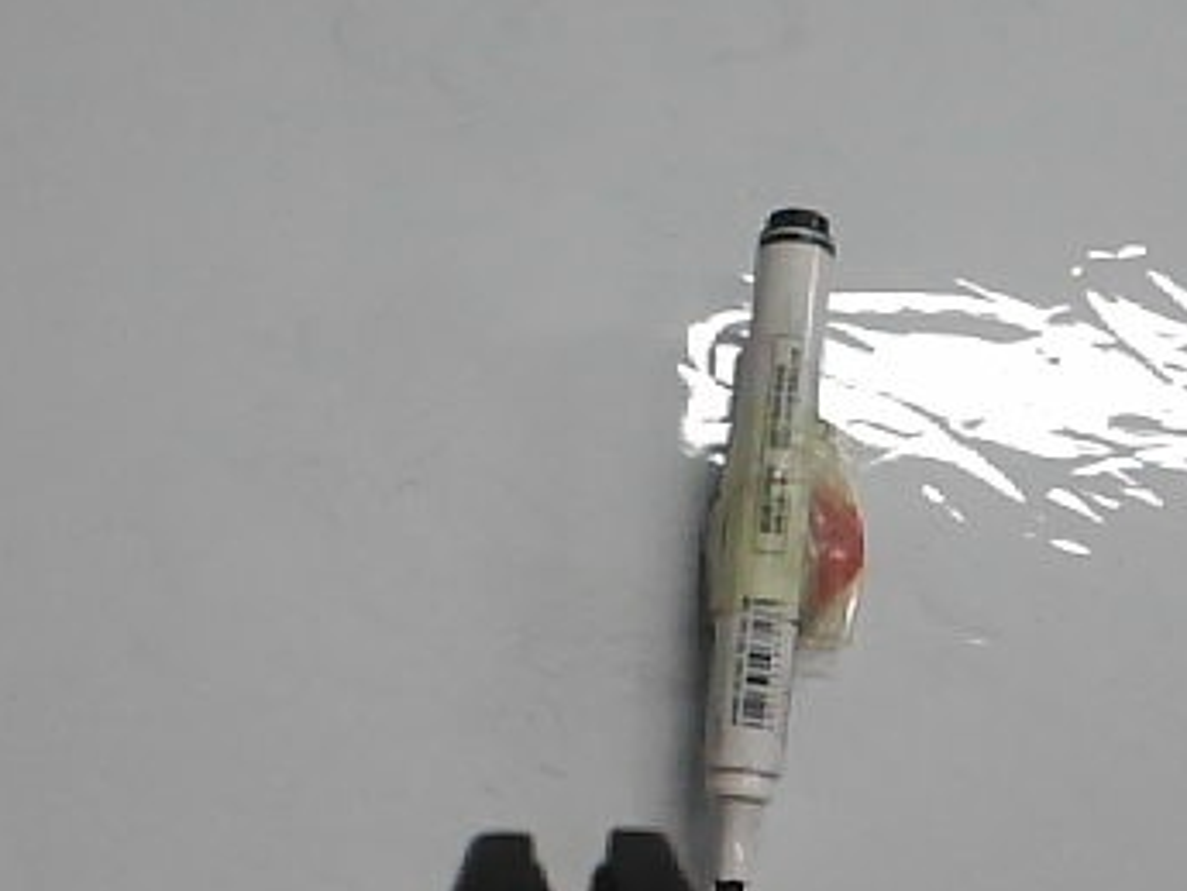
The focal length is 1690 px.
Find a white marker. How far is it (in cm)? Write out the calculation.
Position in the image: (762, 507)
Opposite edges: (708, 563), (804, 570)
Span in pixels = √((804 - 708)² + (570 - 563)²) = 96 px
Physical span ≈ 1.9 cm
Distance = focal length · physical span / span in pixels = 1690 · 1.9 / 96 = 33.4 cm
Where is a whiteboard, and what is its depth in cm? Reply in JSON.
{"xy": [122, 204], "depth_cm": 37.1}
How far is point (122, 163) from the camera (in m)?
0.375
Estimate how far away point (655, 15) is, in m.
0.396
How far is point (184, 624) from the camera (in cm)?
33.1
